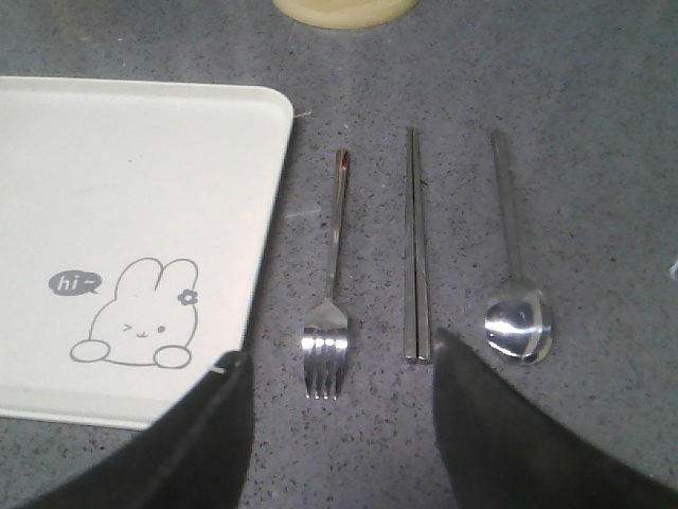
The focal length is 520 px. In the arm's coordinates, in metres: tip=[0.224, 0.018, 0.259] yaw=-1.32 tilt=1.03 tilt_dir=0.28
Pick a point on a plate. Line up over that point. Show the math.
Plate: pixel (140, 185)
Spot straight below the gripper: below the picture
Error right in the picture ≈ -0.149 m
Error up in the picture ≈ 0.212 m
Picture right, in the arm's axes = (cos(yaw), sin(yaw)) = (cos(-1.32), sin(-1.32)) = (0.248, -0.969)
Picture up, in the arm's axes = (-sin(yaw), cos(yaw)) = (0.969, 0.248)
Move = error right * picture right + error up * picture up = -0.149 * (0.248, -0.969) + 0.212 * (0.969, 0.248) = (0.168, 0.197) m
New position = tip + move = (0.224, 0.018) + (0.168, 0.197) = (0.392, 0.215) m
Length of the move = sqrt(0.168^2 + 0.197^2) = 0.259 m
Already lined up (within 0.02 m)? 0.259 >= 0.02, so no
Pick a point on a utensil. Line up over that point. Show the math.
Utensil: pixel (417, 334)
Spot straight below the gripper: below the picture
Error right in the picture ≈ 0.031 m
Error up in the picture ≈ 0.093 m
Picture right, in the arm's axes = (cos(yaw), sin(yaw)) = (cos(-1.32), sin(-1.32)) = (0.248, -0.969)
Picture up, in the arm's axes = (-sin(yaw), cos(yaw)) = (0.969, 0.248)
Move = error right * picture right + error up * picture up = 0.031 * (0.248, -0.969) + 0.093 * (0.969, 0.248) = (0.098, -0.007) m
New position = tip + move = (0.224, 0.018) + (0.098, -0.007) = (0.322, 0.011) m
Length of the move = sqrt(0.098^2 + (-0.007)^2) = 0.098 m
Already lined up (within 0.02 m)? 0.098 >= 0.02, so no
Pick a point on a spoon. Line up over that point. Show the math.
Spoon: pixel (519, 323)
Spot straight below the gripper: below the picture
Error right in the picture ≈ 0.088 m
Error up in the picture ≈ 0.098 m
Picture right, in the arm's axes = (cos(yaw), sin(yaw)) = (cos(-1.32), sin(-1.32)) = (0.248, -0.969)
Picture up, in the arm's axes = (-sin(yaw), cos(yaw)) = (0.969, 0.248)
Move = error right * picture right + error up * picture up = 0.088 * (0.248, -0.969) + 0.098 * (0.969, 0.248) = (0.117, -0.061) m
New position = tip + move = (0.224, 0.018) + (0.117, -0.061) = (0.341, -0.043) m
Length of the move = sqrt(0.117^2 + (-0.061)^2) = 0.132 m
Already lined up (within 0.02 m)? 0.132 >= 0.02, so no
